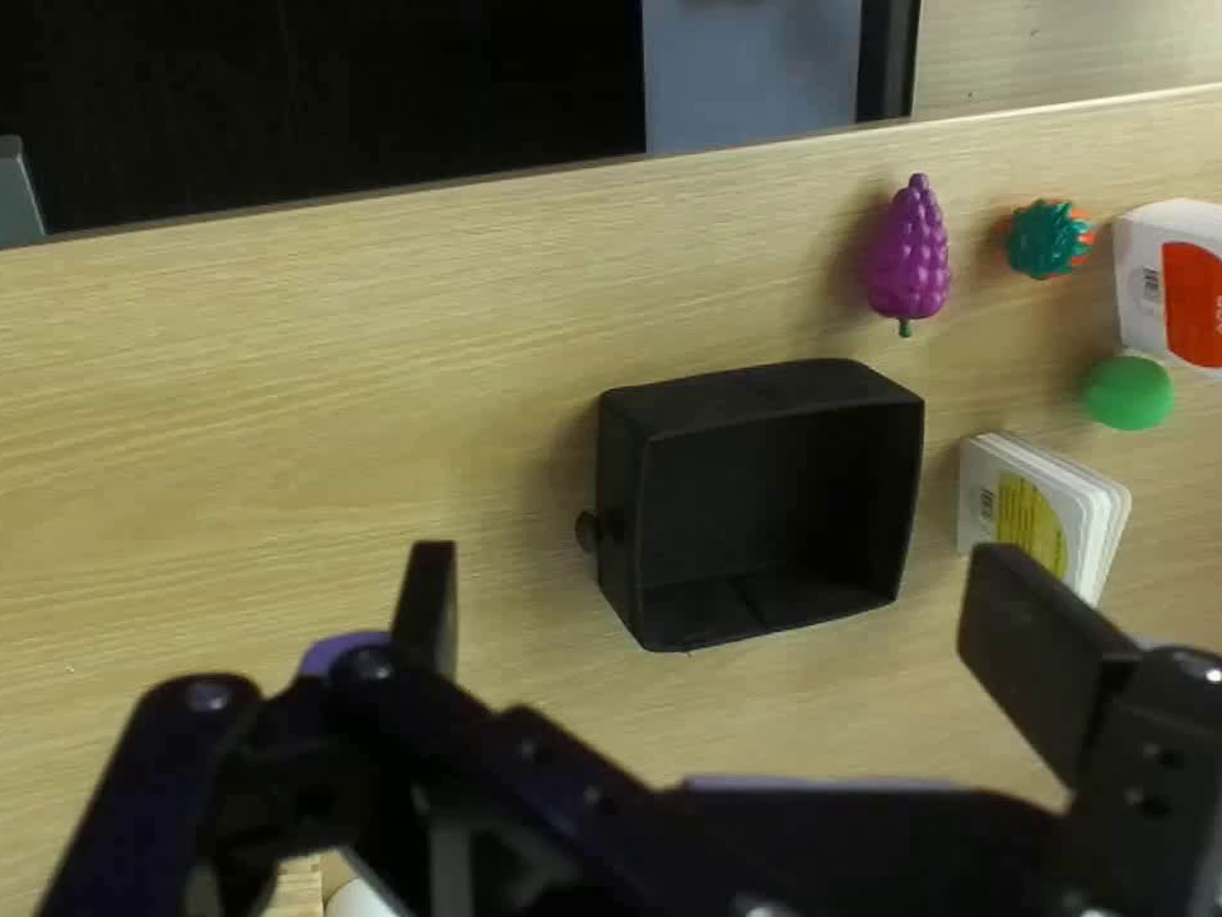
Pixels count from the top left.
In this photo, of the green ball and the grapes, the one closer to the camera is the grapes.
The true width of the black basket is eight inches.
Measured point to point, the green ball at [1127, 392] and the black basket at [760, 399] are ten inches apart.
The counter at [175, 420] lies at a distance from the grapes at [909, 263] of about sixteen inches.
